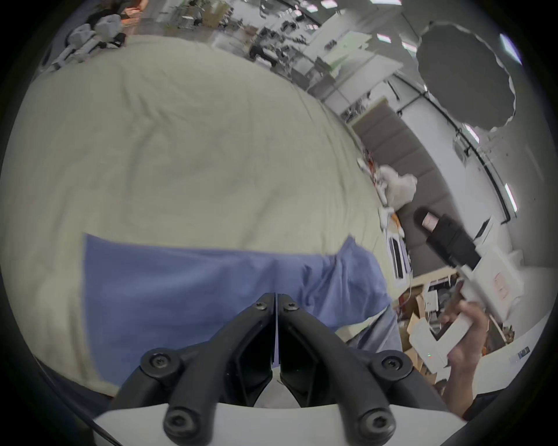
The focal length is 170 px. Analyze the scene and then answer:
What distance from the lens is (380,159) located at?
0.846m

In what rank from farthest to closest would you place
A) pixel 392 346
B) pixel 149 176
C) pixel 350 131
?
pixel 350 131 > pixel 392 346 > pixel 149 176

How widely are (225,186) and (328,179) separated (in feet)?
0.898

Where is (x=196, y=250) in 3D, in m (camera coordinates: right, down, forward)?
(-0.081, 0.027, 0.146)

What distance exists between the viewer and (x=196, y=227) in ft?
0.512

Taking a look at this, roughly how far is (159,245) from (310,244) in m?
0.202

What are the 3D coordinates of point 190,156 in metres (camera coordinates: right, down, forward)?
(-0.114, -0.086, 0.180)

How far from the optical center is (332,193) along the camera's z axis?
1.203 feet

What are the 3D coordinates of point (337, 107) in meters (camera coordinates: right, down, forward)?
(1.032, -2.055, 2.331)

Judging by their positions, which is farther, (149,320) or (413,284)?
(413,284)

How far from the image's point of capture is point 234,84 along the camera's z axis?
13.17 inches

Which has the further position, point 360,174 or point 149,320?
point 360,174

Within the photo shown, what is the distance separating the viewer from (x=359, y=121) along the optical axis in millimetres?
982

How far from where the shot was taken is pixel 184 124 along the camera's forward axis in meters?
0.192

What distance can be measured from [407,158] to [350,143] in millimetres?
373

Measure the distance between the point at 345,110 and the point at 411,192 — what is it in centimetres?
236.6

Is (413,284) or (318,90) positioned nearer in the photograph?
(413,284)

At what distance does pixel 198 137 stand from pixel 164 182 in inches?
3.73

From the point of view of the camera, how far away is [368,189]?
587 mm

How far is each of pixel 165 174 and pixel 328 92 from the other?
3859 mm

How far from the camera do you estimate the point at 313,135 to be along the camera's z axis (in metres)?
0.459

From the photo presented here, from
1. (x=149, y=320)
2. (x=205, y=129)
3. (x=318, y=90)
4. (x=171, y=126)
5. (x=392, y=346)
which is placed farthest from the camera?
(x=318, y=90)

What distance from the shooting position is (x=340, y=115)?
225.9cm
